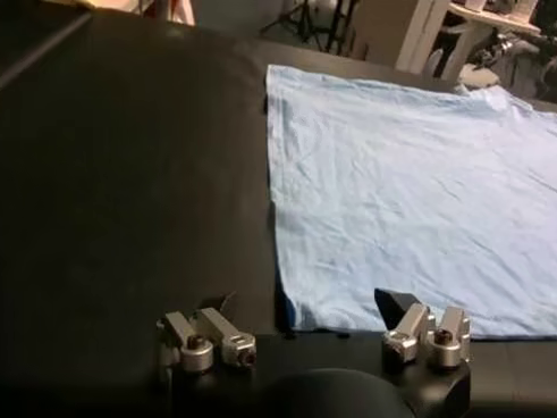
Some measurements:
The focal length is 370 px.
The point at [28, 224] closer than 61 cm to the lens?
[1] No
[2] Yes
[2] Yes
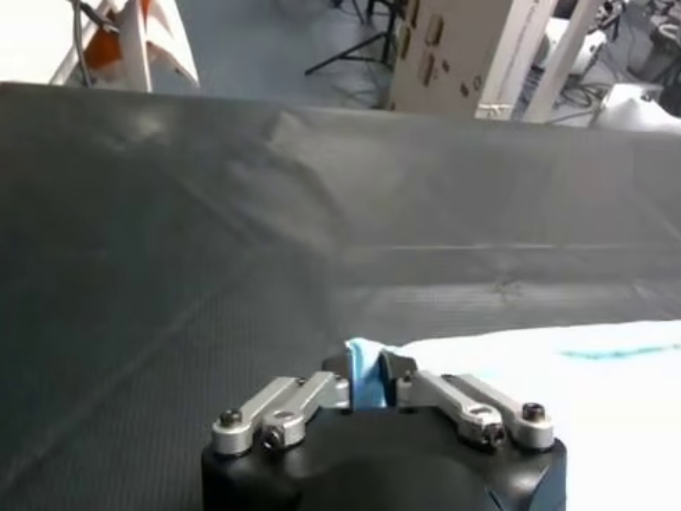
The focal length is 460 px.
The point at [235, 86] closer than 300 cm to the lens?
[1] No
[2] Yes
[2] Yes
